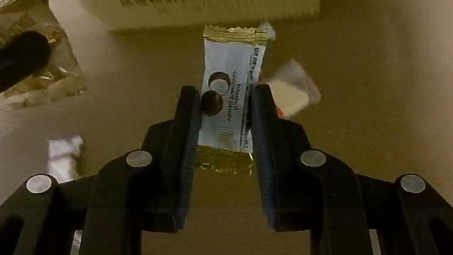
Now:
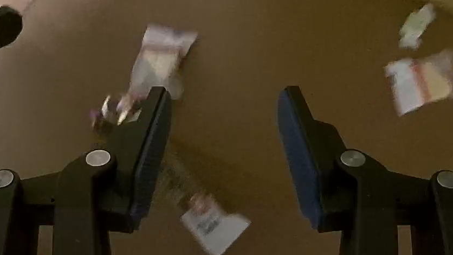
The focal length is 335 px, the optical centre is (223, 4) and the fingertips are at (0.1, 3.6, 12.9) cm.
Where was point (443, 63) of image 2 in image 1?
[293, 73]
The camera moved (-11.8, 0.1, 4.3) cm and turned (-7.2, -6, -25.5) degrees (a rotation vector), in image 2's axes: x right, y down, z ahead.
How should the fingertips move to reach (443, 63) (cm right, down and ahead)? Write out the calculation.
Same point in image 1: (293, 73)
Lens distortion: too large to triangulate
Depth by eye ≈ 22.5 cm
Right of the camera ≈ 17.7 cm
Down from the camera ≈ 4.8 cm
Offset = (right, down, depth) − fingertips = (17.7, 4.8, 22.5) − (0.1, 3.6, 12.9) = (17.6, 1.2, 9.6) cm
Would closing now pinch that exact spot? no
